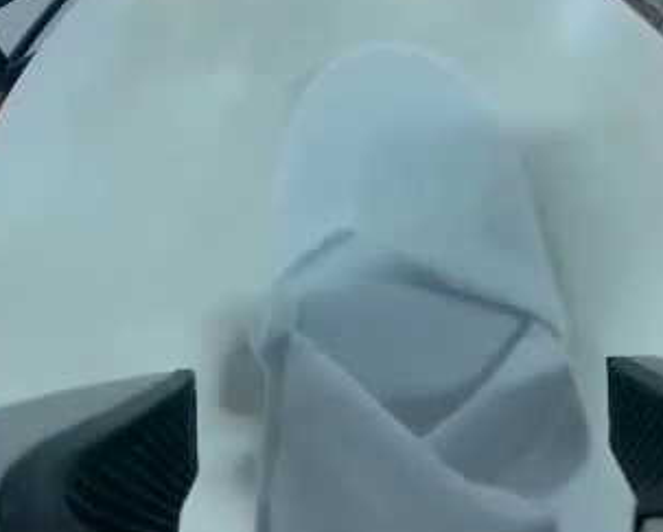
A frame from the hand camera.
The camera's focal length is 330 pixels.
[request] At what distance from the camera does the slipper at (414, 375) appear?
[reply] about 100 millimeters
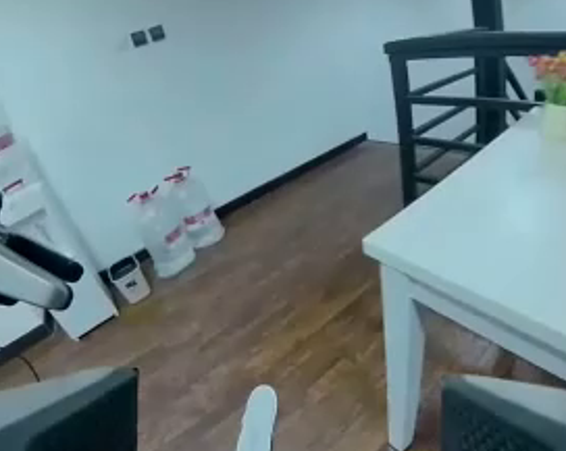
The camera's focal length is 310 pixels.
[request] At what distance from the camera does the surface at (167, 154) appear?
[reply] about 2122 millimeters
